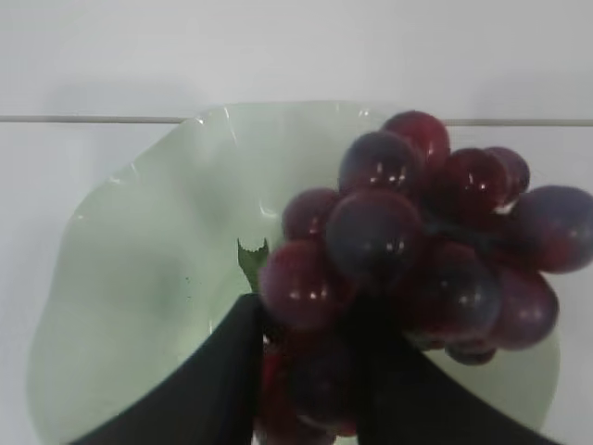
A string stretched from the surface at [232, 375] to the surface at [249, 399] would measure 1.9 centimeters.
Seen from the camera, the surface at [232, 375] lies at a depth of 8.1 centimeters.
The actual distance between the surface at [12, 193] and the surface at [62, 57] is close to 9.7 centimeters.
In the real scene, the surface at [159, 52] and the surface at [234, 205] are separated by 13.1 centimeters, point to point.
